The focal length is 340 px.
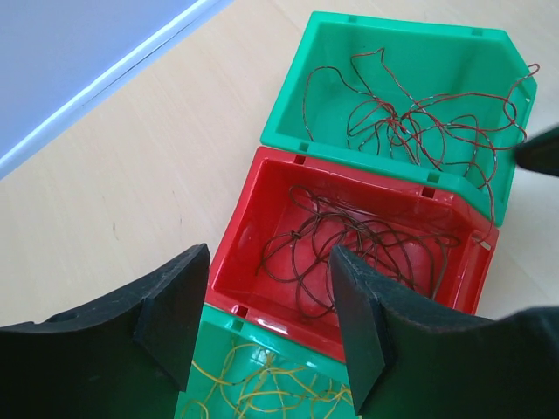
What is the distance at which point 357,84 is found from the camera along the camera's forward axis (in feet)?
1.07

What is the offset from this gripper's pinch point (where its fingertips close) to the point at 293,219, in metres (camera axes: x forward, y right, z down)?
(0.157, 0.017, -0.012)

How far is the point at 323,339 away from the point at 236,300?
6.5 cm

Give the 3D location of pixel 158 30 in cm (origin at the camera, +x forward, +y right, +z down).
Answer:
(41.9, -15.3, -22.8)

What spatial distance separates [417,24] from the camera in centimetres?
25.4

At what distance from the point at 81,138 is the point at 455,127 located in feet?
1.34

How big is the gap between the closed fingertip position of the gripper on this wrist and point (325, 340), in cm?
9.5

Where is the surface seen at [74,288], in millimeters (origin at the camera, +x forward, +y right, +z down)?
(356, -218, 78)

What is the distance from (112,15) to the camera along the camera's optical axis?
380 millimetres

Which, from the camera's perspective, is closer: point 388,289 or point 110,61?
point 388,289

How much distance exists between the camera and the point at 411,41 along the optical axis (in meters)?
0.26

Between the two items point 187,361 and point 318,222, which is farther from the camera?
point 318,222

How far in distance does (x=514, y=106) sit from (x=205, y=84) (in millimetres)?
295

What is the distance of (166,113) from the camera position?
385 mm

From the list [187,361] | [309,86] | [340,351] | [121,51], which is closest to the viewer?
[187,361]

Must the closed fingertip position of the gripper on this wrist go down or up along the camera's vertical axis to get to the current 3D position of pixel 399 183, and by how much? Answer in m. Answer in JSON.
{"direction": "up", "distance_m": 0.037}

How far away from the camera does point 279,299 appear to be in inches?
11.60

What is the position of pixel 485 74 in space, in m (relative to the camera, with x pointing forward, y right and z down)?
(0.258, 0.155, -0.107)

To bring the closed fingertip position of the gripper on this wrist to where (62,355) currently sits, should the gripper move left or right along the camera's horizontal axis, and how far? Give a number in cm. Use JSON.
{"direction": "left", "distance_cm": 2.8}

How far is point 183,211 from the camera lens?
0.34 meters

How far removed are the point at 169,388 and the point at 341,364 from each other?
136mm

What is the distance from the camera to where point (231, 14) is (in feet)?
1.30

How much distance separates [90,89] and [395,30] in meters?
0.37

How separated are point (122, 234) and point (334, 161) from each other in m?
0.24

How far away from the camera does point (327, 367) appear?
0.686 ft

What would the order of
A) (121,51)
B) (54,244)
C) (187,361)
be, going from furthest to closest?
(121,51) > (54,244) > (187,361)

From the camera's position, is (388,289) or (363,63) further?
(363,63)
